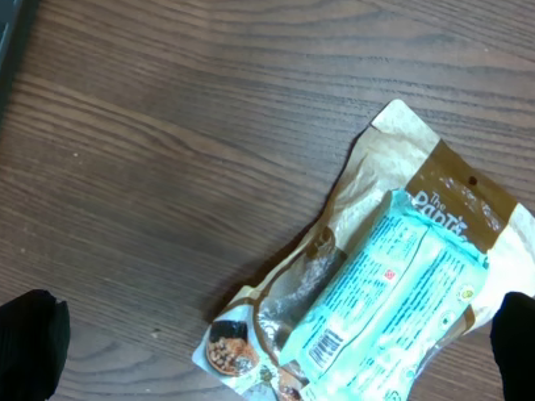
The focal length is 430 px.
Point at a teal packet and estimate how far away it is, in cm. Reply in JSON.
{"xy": [397, 296], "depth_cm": 25.2}
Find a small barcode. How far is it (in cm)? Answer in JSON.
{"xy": [330, 342], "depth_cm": 25.5}
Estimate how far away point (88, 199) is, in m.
0.300
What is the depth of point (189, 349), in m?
0.308
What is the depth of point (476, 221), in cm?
28.1
